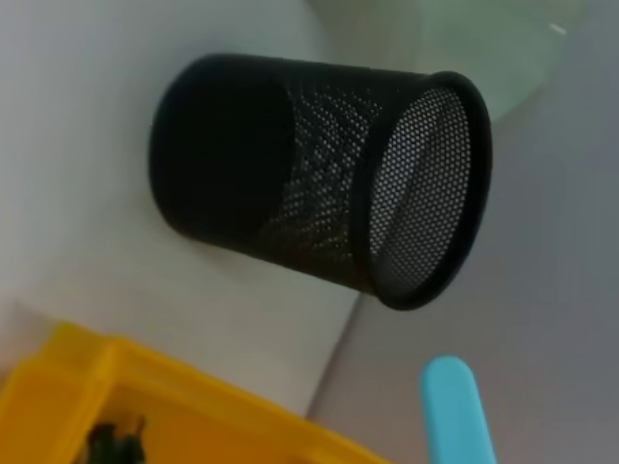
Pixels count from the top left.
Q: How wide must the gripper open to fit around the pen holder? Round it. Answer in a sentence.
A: A gripper closing on the pen holder needs an opening of about 7 cm.
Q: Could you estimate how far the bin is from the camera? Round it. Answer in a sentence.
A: From the viewpoint of this photo, the bin is 37 cm away.
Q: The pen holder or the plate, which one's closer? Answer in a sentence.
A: Weighing the plate against the pen holder for camera distance, the nearer is the pen holder.
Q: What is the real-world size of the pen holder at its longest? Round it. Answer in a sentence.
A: The true length of the pen holder, not its pixel size, is 13 cm.
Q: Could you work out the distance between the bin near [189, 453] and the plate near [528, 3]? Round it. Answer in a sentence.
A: Measured in 3D, the distance from the bin to the plate is 29 cm.
